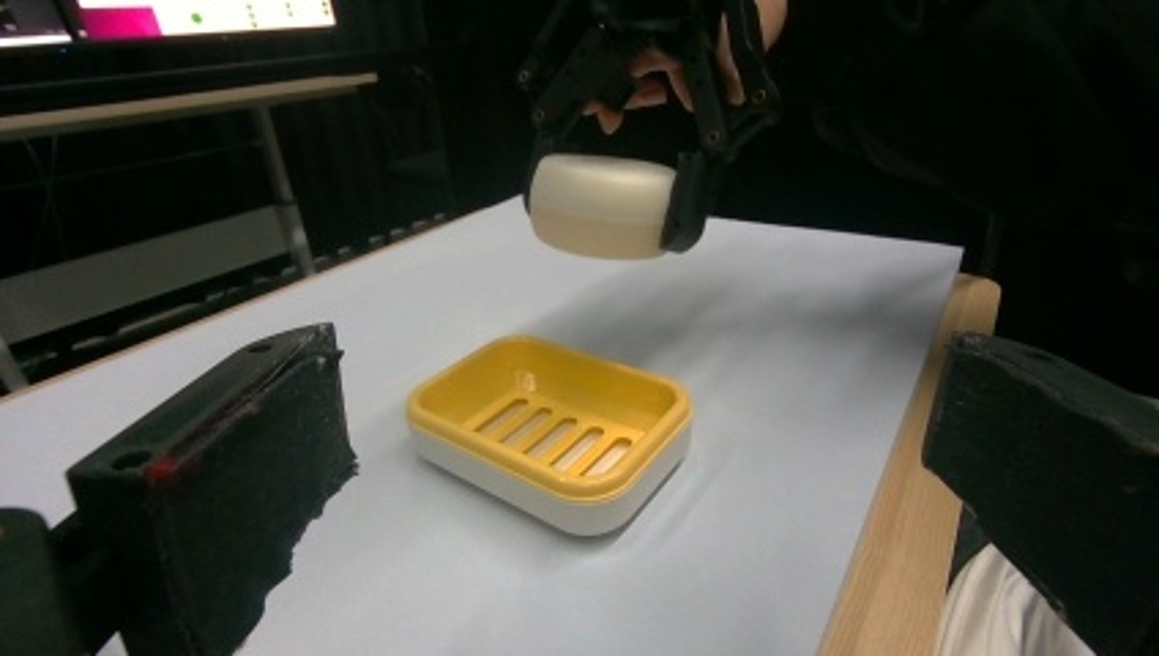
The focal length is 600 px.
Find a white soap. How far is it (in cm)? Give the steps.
Position in the image: (597, 203)
Edge pixels: (528, 197), (664, 214)
Size in the image = sqrt((664 - 528)**2 + (214 - 197)**2) = 137 px
Real size ~ 5.7 cm
Depth = focal length * real size / size in the image = 600 * 5.7 / 137 = 25.0 cm
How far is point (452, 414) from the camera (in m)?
0.32
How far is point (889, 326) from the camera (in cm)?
41.2
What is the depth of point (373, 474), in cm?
31.0
